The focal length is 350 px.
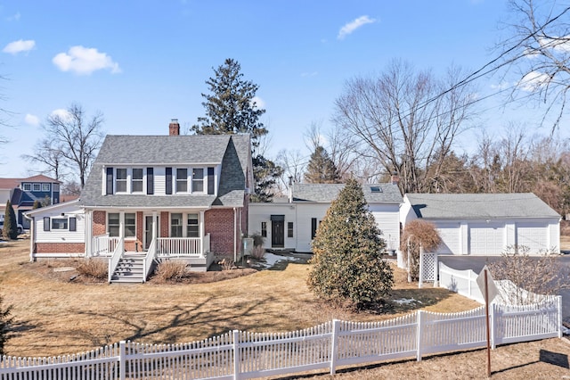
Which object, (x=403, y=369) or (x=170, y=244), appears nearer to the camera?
(x=403, y=369)

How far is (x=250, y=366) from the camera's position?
22.6ft

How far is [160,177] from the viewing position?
19.4 meters

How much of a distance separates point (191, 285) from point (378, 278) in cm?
822

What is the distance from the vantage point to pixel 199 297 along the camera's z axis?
525 inches

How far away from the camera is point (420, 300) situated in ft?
42.4

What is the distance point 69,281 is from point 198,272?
5.47m

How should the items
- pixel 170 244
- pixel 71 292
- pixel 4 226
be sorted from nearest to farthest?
pixel 71 292 < pixel 170 244 < pixel 4 226

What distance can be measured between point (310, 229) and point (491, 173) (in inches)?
1193

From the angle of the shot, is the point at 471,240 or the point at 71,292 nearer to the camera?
the point at 71,292

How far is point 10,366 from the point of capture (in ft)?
19.0

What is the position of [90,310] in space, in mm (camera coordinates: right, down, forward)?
(-6359, 3943, 11594)

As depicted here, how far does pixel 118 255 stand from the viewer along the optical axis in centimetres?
1670

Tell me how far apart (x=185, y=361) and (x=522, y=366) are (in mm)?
7291

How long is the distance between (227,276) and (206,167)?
606cm

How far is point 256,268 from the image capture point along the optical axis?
738 inches

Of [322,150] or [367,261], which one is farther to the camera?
[322,150]

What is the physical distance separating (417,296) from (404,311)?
2.28 meters

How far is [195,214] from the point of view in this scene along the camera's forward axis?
19344 mm

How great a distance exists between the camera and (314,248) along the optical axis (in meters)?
12.6

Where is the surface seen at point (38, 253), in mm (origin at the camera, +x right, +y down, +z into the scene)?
(-13892, 3592, 20016)

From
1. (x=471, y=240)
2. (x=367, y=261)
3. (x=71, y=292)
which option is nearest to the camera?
(x=367, y=261)

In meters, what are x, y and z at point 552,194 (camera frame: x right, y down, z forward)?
(28.78, 0.43, 38.16)
